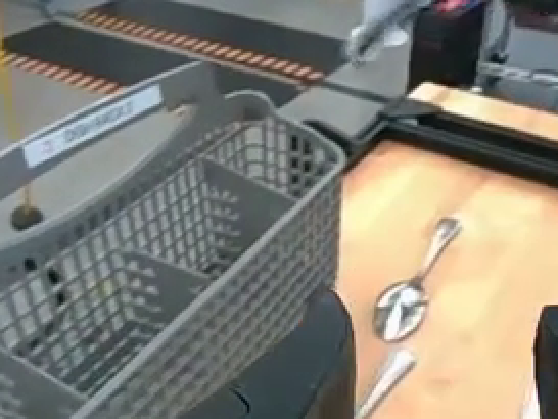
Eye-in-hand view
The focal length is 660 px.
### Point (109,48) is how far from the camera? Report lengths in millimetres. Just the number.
3156

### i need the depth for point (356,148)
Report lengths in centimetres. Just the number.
72.9

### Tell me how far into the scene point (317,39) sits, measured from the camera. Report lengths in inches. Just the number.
128.4

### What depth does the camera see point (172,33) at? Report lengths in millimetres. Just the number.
3301

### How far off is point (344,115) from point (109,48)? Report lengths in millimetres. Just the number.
1201

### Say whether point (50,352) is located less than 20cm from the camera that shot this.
no

